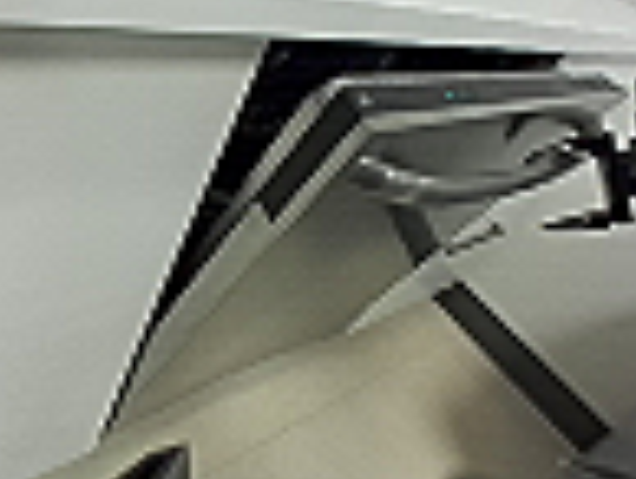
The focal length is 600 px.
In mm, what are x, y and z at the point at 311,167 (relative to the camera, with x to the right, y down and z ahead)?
(-7, -67, 547)

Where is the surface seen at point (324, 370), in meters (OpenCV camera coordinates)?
(0.012, 0.307, 1.413)

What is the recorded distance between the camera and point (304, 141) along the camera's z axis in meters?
0.566

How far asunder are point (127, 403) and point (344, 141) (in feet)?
1.959

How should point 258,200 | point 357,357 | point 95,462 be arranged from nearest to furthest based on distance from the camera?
point 258,200, point 95,462, point 357,357

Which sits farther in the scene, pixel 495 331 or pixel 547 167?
pixel 495 331

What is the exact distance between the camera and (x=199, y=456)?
1120 millimetres

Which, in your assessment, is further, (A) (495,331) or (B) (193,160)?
(A) (495,331)

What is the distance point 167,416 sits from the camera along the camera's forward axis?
1.145m

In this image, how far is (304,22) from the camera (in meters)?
0.466

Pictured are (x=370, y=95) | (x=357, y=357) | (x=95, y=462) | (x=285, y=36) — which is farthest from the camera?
(x=357, y=357)

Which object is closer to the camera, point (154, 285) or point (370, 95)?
point (370, 95)

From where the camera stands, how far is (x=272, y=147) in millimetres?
552

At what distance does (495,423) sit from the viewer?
60.51 inches

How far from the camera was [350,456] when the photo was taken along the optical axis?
128.4 centimetres

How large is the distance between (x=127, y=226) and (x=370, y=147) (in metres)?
0.248

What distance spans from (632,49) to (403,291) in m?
0.679

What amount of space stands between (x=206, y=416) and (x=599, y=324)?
942 mm

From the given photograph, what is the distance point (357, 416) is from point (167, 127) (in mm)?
1013

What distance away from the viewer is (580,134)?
85.7 cm

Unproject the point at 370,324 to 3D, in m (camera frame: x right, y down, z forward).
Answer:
(0.134, 0.223, 1.594)

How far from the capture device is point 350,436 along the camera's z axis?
1318 mm

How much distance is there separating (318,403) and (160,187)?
897 mm
